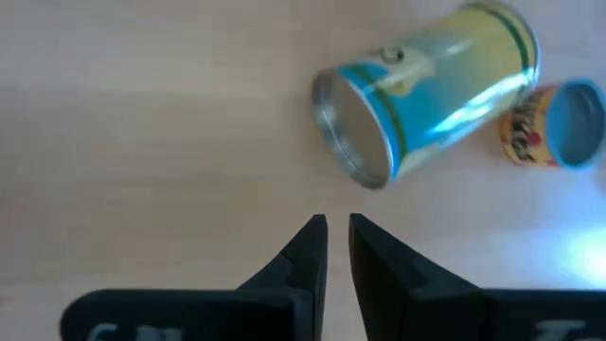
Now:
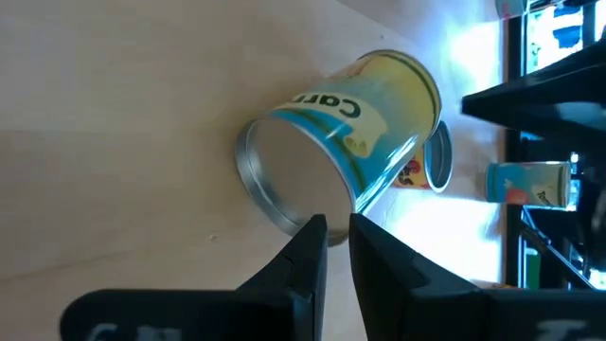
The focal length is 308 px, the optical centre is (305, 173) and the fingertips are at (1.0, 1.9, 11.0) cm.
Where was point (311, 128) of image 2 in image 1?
[357, 80]
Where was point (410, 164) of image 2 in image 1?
[528, 135]
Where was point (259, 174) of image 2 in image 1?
[334, 121]
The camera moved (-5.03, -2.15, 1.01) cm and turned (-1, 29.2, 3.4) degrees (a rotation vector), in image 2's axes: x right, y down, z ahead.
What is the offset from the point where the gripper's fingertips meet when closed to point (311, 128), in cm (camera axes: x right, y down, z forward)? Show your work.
Match in image 1: (357, 80)
Lens distortion: small
Corrected for the turn = (357, 80) rotated by (1, -29.2, -3.4) degrees = (189, 71)
Parallax in x = 189 − 311 = -122 px
Pixels from centre = 189 − 305 = -116 px
Depth = (focal length × move right − pixels from centre × move ahead) ÷ parallax = (308 × (-5.03) − (-116) × 1.01) ÷ (-122) = (-1549.24 − (-117.16)) ÷ (-122) = -1432.08 ÷ (-122) = 11.7 cm
Right of the camera = (x − centre x) × depth ÷ focal length = (311 − 305) × 11.7 ÷ 308 = 0.2 cm
Down from the camera = (y − centre y) × depth ÷ focal length = (128 − 173) × 11.7 ÷ 308 = -1.7 cm
From the fingertips = (right, down, depth) − fingertips = (0.2, -1.7, 11.7) − (1.0, 1.9, 11.0) = (-0.8, -3.6, 0.7) cm
Is that point where the fingertips would close? no
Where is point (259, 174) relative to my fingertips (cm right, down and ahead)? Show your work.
Match in image 1: (334, 121)
Lens distortion: small
Corrected for the turn = (334, 121) rotated by (1, -29.2, -3.4) degrees = (165, 114)
Parallax in x = 165 − 259 = -94 px
Pixels from centre = 165 − 305 = -140 px
Depth = (focal length × move right − pixels from centre × move ahead) ÷ parallax = (308 × (-5.03) − (-140) × 1.01) ÷ (-94) = (-1549.24 − (-141.4)) ÷ (-94) = -1407.84 ÷ (-94) = 15.0 cm
Right of the camera = (x − centre x) × depth ÷ focal length = (259 − 305) × 15.0 ÷ 308 = -2.2 cm
Down from the camera = (y − centre y) × depth ÷ focal length = (174 − 173) × 15.0 ÷ 308 = 0.0 cm
From the fingertips = (right, down, depth) − fingertips = (-2.2, 0.0, 15.0) − (1.0, 1.9, 11.0) = (-3.2, -1.9, 4.0) cm
Is that point where the fingertips would close? no
